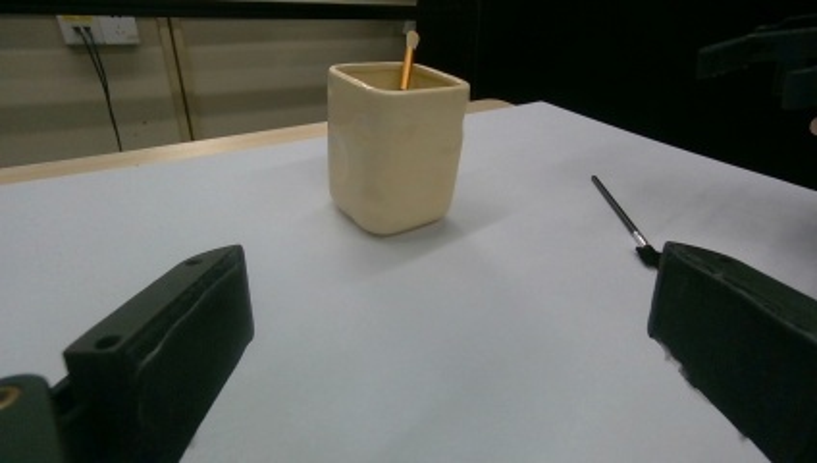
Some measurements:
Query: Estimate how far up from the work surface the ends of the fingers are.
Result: 111 millimeters
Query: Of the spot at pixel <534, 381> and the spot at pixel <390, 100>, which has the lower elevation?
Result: the spot at pixel <534, 381>
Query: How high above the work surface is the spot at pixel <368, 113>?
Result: 96 millimeters
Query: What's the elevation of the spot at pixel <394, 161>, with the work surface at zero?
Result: 67 millimeters
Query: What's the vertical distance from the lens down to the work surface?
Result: 175 millimeters
